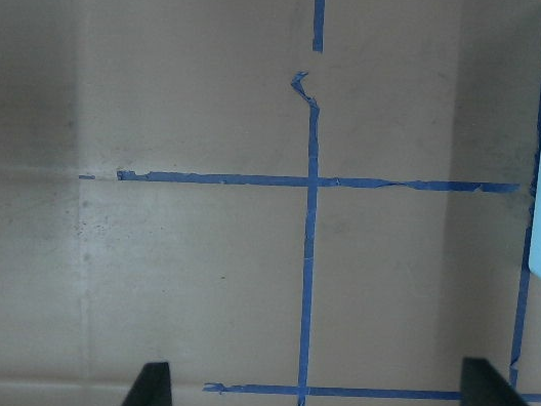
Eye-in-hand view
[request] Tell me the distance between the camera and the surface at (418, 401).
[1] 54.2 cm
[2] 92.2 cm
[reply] [1] 54.2 cm
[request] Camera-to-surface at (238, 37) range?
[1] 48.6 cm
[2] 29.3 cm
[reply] [1] 48.6 cm
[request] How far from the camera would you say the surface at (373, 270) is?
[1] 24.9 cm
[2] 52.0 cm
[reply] [2] 52.0 cm
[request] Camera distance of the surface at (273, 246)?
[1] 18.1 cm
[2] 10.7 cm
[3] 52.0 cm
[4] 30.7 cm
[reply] [3] 52.0 cm
